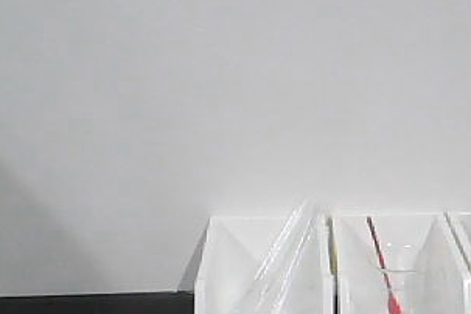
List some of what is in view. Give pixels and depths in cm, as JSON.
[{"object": "clear glass tubes", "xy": [271, 263], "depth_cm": 102.7}, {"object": "red glass dropper", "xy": [394, 303], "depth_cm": 98.8}, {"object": "small beaker in bin", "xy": [397, 288], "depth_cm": 101.2}]
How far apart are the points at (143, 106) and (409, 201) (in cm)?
36.7
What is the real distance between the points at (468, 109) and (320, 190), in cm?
22.0
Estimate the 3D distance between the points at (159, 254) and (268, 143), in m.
0.216
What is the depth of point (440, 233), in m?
1.017
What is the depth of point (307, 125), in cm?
98.8
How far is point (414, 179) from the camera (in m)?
1.023
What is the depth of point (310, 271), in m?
1.054
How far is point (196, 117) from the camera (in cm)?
96.9
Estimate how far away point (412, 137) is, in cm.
99.9
